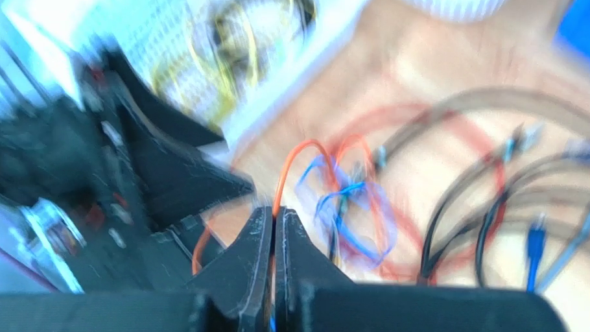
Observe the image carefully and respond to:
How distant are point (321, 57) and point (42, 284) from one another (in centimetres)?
44.7

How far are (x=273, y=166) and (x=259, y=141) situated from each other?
0.039 meters

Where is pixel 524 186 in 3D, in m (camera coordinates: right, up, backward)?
(0.228, -0.020, -0.427)

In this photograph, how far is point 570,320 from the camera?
1.247ft

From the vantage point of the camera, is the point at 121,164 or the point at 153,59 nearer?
the point at 121,164

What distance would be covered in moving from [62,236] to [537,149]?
0.557 meters

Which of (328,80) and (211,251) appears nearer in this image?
(211,251)

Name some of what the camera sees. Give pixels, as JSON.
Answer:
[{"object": "thin orange cable", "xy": [284, 171]}]

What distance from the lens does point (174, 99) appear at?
547 millimetres

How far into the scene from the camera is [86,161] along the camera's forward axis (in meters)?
0.257

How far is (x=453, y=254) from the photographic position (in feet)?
1.364

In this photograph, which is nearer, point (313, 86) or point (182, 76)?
point (313, 86)

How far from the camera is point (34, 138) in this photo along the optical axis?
9.74 inches

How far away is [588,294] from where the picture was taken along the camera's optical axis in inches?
15.13

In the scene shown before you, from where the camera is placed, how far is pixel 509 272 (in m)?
0.402

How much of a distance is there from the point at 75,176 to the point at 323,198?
0.268m

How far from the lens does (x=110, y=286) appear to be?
0.474 meters

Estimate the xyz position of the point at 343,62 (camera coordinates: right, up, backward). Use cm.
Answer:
(6.0, 12.8, -52.1)
